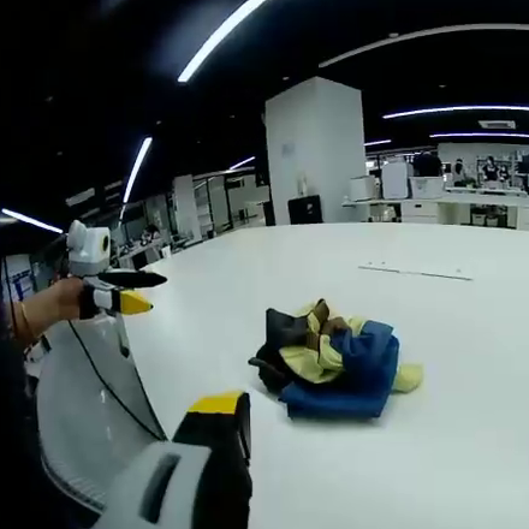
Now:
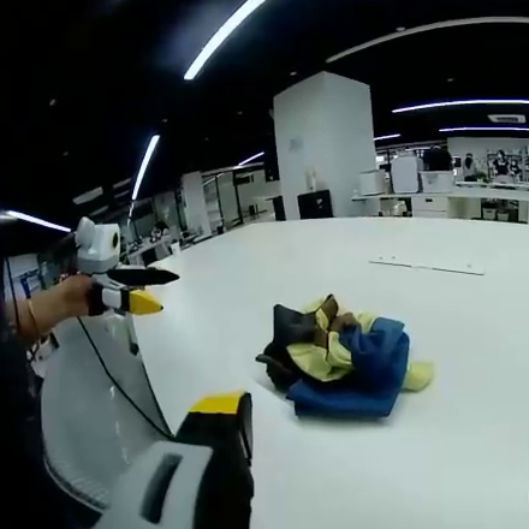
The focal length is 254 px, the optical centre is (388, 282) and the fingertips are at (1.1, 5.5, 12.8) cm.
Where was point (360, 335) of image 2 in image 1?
[350, 339]
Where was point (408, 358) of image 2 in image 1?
[397, 361]
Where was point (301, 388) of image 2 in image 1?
[293, 390]
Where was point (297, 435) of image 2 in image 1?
[291, 436]
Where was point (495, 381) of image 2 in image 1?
[485, 383]
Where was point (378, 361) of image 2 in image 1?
[368, 363]
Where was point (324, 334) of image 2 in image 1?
[315, 338]
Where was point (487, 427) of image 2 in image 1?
[478, 428]
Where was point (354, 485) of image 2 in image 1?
[346, 485]
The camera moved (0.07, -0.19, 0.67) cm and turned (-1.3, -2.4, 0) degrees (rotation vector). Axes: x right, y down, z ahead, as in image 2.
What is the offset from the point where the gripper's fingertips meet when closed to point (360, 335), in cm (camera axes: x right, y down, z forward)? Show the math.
Match in image 1: (350, 339)
Lens distortion: small
Without the rotation = (350, 339) rotated by (1.3, 2.4, 0) degrees = (361, 333)
Disparity in y = 333 - 335 = -2 px, too small to triangulate
Depth ≈ 26.3 cm
Right of the camera ≈ -3.0 cm
Down from the camera ≈ 5.6 cm
From the fingertips = (right, down, depth) - fingertips = (-3.0, 5.6, 26.3) - (1.1, 5.5, 12.8) = (-4.1, 0.1, 13.5) cm
If I closed now, would that point be between the fingertips? no
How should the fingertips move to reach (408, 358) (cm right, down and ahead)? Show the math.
Match in image 1: (397, 361)
Lens distortion: small
Without the rotation = (397, 361) rotated by (1.3, 2.4, 0) degrees = (408, 355)
Disparity in y = 355 - 358 = -3 px, too small to triangulate
Depth ≈ 28.2 cm
Right of the camera ≈ 2.3 cm
Down from the camera ≈ 8.8 cm
From the fingertips = (right, down, depth) - fingertips = (2.3, 8.8, 28.2) - (1.1, 5.5, 12.8) = (1.2, 3.3, 15.4) cm
If I closed now, would that point be between the fingertips? no
